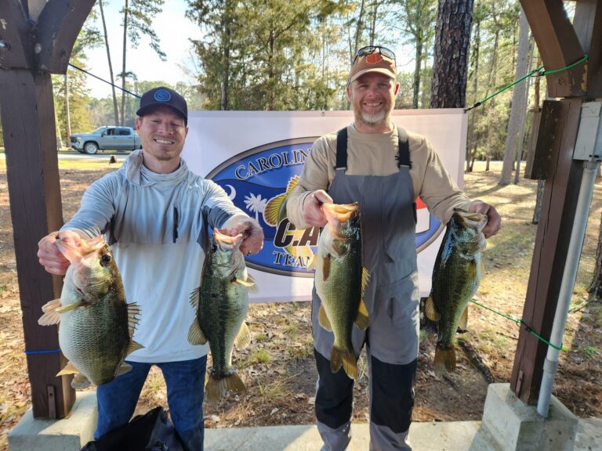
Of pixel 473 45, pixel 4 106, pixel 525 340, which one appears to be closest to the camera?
pixel 4 106

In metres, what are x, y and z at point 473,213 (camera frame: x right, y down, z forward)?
(0.97, -0.07, 2.06)

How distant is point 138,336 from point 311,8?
22.4m

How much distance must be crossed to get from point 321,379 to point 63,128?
170 feet

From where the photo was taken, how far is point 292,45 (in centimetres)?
2105

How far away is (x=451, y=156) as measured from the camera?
414 cm

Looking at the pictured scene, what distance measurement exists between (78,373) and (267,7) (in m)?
21.6

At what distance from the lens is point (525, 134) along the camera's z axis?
37625 millimetres

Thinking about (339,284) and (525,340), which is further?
(525,340)

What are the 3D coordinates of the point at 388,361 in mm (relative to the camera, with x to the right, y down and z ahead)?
(598, 931, 2498)

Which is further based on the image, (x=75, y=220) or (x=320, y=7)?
(x=320, y=7)

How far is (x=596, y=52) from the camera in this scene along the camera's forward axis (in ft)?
8.39

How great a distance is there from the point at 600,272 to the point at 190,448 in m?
6.36

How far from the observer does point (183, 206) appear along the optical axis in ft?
7.37

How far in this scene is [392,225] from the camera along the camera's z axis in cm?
242

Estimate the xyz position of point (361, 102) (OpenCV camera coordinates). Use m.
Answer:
(0.42, -0.85, 2.53)

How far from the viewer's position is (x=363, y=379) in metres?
4.19

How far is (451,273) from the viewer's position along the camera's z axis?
2006mm

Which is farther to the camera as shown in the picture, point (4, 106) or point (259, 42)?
point (259, 42)

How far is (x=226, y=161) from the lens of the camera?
389 centimetres

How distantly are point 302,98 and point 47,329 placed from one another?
20734 mm

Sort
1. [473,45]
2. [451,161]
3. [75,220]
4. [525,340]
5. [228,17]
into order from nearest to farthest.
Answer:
[75,220] → [525,340] → [451,161] → [228,17] → [473,45]

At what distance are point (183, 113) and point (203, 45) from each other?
799 inches
